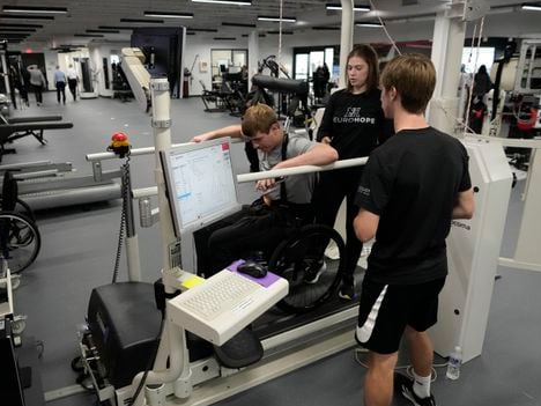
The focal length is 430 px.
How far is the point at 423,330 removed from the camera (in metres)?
1.96

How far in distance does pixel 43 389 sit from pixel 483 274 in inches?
90.7

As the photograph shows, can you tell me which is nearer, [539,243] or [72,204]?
[539,243]

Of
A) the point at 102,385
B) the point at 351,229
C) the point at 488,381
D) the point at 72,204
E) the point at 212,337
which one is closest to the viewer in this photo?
the point at 212,337

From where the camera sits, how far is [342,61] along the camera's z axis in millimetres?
3229

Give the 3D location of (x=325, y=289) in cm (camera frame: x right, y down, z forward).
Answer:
(34, 56, 287)

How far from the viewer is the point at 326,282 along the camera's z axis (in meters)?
2.96

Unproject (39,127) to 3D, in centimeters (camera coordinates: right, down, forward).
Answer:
(-267, -87, 471)

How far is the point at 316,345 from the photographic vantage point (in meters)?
2.50

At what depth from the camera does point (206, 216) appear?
5.26ft

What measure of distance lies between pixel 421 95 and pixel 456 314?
132 centimetres

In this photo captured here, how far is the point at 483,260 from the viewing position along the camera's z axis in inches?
92.3

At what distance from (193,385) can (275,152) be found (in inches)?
51.6

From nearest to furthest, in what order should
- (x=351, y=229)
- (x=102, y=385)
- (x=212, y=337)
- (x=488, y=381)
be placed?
(x=212, y=337) → (x=102, y=385) → (x=488, y=381) → (x=351, y=229)

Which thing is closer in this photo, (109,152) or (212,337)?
(212,337)

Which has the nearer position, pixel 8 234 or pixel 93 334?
pixel 93 334

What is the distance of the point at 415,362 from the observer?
2.08 m

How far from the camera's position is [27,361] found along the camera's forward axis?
2.11 m

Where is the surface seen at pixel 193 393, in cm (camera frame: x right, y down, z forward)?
(-38, 93, 207)

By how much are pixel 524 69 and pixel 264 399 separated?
737 cm

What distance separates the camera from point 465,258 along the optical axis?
233 centimetres

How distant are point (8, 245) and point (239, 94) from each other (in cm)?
932

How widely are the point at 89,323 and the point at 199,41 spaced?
21903 mm
